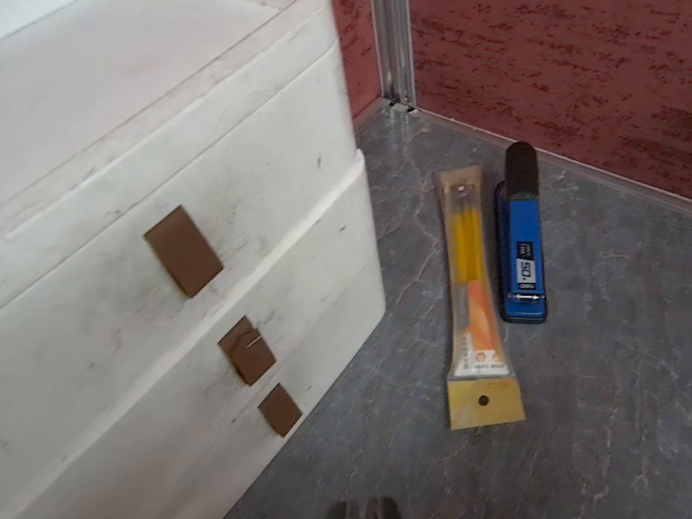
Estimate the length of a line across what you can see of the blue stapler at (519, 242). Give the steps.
Actual size ≈ 15.2 cm
Edges: (513, 144), (524, 321)
Size in pixels = √((524 − 513)² + (321 − 144)²) = 177 px
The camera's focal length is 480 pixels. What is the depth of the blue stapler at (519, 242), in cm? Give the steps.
Distance from the camera = focal length × actual size ÷ size in pixels = 480 × 15.2 ÷ 177 = 41.2 cm
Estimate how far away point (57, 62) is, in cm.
25.4
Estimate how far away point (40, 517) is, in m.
0.210
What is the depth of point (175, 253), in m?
0.206
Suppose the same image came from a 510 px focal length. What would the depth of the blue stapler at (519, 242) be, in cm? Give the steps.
Distance from the camera = focal length × actual size ÷ size in pixels = 510 × 15.2 ÷ 177 = 43.8 cm
